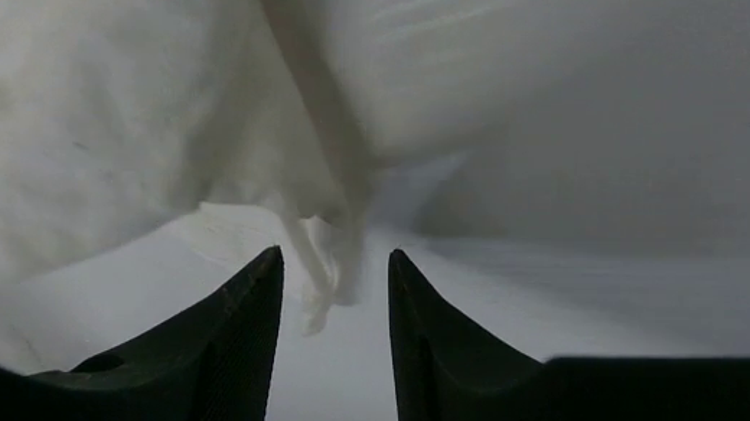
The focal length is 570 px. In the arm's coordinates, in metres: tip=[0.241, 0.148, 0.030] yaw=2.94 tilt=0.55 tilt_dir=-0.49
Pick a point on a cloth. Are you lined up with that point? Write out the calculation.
Cloth: pixel (329, 263)
Where the gripper would land: (365, 222)
Error right in the image ≈ -0.012 m
Error up in the image ≈ -0.022 m
Image right, in the arm's axes = (cos(yaw), sin(yaw)) = (cos(2.94), sin(2.94)) = (-0.980, 0.200)
Image up, in the arm's axes = (-sin(yaw), cos(yaw)) = (-0.200, -0.980)
Move = error right · image right + error up · image up = -0.012 · (-0.980, 0.200) + (-0.022) · (-0.200, -0.980) = (0.016, 0.019) m
Target = tip + move = (0.241, 0.148) + (0.016, 0.019) = (0.257, 0.167) m
Distance to move = √(0.016² + 0.019²) = 0.025 m
Lined up (within 0.02 m)? 0.025 ≥ 0.02, so no
